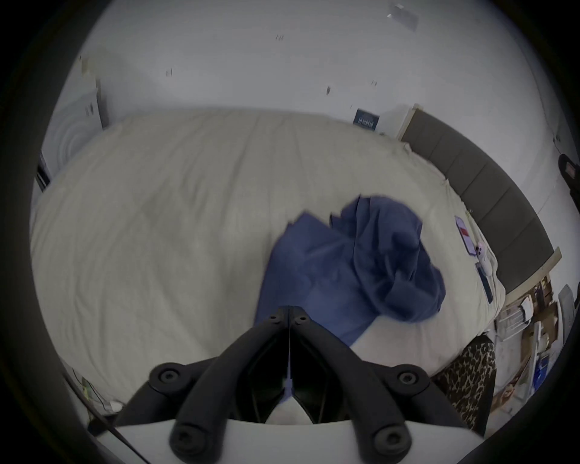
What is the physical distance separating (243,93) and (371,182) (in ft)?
2.914

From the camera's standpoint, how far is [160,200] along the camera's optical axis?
10.07 inches

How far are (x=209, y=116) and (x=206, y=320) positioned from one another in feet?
2.586

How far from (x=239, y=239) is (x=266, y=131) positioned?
17.70 inches

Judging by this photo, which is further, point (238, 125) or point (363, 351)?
point (238, 125)

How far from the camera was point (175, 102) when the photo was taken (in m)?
0.691

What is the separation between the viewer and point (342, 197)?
35.7 centimetres

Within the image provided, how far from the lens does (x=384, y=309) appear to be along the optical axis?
20.2 centimetres

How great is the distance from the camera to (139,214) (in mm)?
227

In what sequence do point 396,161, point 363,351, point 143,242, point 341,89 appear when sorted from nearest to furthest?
point 363,351
point 143,242
point 396,161
point 341,89

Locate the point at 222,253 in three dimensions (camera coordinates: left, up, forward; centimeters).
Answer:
(9.5, -2.9, 22.5)

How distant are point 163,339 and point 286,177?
1.174 feet

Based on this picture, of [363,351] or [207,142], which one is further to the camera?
[207,142]

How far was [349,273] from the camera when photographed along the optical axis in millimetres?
236

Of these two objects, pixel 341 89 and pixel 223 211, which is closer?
pixel 223 211

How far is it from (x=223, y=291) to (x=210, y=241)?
79 mm

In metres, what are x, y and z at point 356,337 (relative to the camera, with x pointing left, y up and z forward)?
(-0.086, -0.137, 0.187)

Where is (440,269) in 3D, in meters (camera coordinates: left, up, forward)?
(-0.351, -0.085, 0.295)

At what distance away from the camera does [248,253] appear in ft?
0.768

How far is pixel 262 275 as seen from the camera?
8.58 inches

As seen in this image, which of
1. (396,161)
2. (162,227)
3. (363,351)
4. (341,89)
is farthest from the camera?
(341,89)

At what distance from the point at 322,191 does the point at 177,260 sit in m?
0.300

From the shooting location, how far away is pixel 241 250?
235 mm
